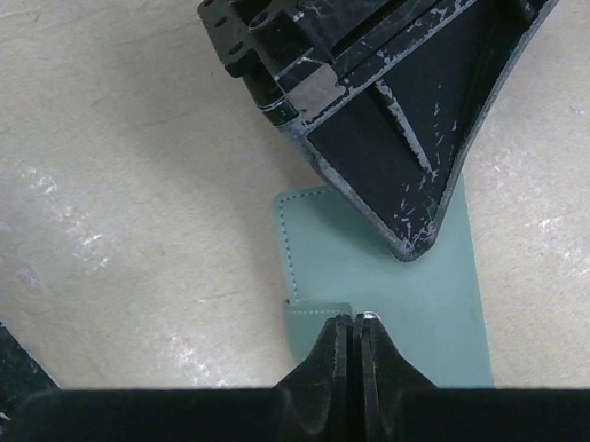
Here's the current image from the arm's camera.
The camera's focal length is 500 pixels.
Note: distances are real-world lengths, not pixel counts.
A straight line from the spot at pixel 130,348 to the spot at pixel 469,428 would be 193 millimeters long.
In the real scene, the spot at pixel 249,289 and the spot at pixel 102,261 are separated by 57 millimeters, point to point.
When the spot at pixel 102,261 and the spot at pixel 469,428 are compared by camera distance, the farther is the spot at pixel 102,261.
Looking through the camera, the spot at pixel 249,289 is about 204 millimeters away.
